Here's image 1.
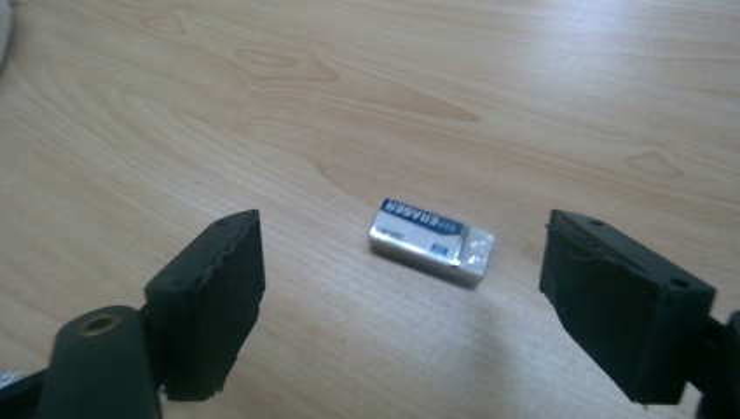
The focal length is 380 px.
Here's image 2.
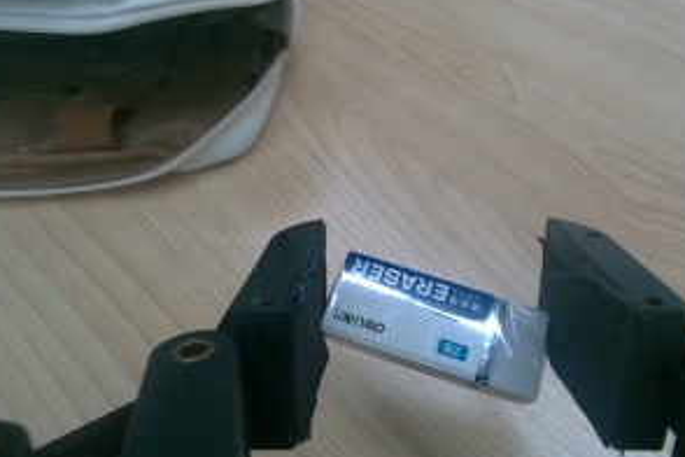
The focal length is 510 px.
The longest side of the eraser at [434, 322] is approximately 3.6 centimetres.
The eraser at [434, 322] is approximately 1.5 centimetres in width.
